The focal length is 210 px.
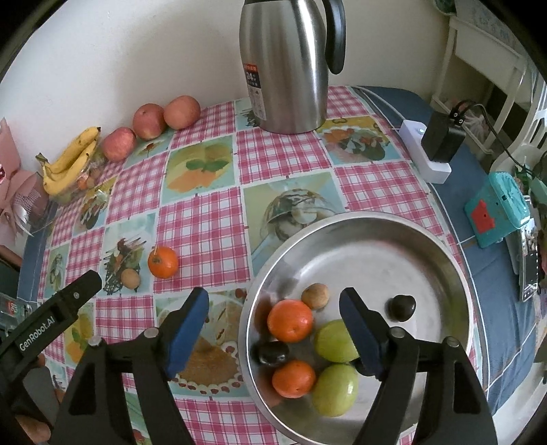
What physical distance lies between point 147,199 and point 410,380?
0.347 m

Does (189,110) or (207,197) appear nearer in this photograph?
(207,197)

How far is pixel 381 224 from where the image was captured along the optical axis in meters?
0.189

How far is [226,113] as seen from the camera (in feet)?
1.153

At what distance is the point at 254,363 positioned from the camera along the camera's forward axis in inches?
5.99

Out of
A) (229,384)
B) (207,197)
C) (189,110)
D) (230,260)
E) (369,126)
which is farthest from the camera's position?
(189,110)

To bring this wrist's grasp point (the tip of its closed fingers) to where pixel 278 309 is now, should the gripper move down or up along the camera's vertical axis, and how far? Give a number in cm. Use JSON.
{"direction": "down", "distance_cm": 2.5}

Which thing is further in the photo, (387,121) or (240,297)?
(387,121)

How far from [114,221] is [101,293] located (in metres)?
0.119

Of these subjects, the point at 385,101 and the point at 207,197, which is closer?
the point at 207,197

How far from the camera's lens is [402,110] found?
1.020 feet

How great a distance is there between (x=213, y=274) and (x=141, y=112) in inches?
14.32

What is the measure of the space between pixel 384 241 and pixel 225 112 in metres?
0.361

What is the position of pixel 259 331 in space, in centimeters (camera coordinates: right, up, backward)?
(-1.1, -8.3, -17.0)

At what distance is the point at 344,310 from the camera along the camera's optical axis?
0.318 feet

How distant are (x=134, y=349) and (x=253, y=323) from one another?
120 millimetres

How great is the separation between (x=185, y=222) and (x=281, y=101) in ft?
0.689

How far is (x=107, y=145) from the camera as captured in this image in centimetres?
30.0

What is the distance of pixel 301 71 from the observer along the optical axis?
209 millimetres

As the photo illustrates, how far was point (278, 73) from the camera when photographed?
0.689 ft

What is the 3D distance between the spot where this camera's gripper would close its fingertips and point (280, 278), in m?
0.060

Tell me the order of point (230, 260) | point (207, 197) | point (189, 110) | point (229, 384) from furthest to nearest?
point (189, 110)
point (207, 197)
point (230, 260)
point (229, 384)

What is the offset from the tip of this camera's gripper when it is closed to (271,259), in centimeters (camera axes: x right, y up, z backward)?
(-0.2, 1.5, -5.4)

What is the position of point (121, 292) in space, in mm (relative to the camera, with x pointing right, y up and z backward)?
(-202, -76, -220)

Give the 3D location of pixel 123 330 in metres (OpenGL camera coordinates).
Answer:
(-0.190, -0.121, -0.198)

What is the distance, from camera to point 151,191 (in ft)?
0.924

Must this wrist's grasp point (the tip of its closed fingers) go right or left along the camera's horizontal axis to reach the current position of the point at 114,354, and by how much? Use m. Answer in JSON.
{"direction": "left", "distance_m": 0.062}
